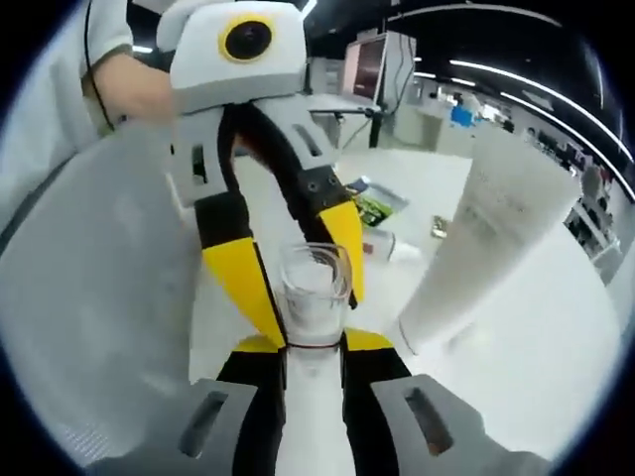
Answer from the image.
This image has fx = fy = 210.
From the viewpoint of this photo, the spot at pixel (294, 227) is 0.298 m away.
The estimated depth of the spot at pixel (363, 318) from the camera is 0.195 m.
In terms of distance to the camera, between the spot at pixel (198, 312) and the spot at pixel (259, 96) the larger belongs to the spot at pixel (198, 312).
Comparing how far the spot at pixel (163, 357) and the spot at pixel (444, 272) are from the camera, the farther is the spot at pixel (163, 357).
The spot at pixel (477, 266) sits 0.078 m from the camera.
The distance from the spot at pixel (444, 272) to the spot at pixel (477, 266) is 0.025 m.
